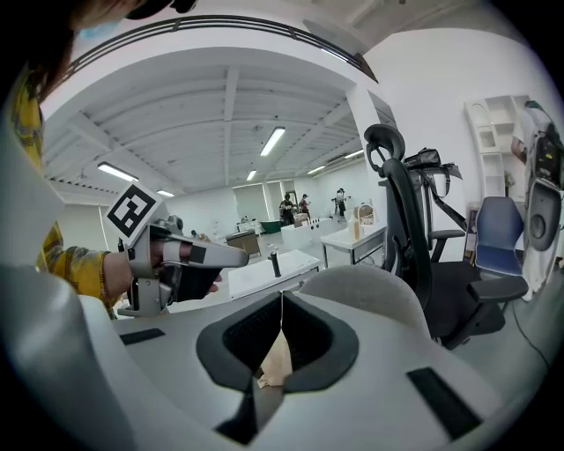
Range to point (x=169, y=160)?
About 2.35 metres.
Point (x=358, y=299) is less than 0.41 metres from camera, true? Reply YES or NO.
YES
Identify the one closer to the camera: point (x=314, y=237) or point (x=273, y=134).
Closer: point (x=273, y=134)
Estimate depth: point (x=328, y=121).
The camera is 2.20 metres from point (x=328, y=121).
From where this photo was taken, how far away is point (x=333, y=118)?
2.06 metres, roughly.
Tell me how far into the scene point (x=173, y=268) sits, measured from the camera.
Roughly 0.14 metres.
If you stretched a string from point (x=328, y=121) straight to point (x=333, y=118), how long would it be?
My estimate is 0.15 metres.
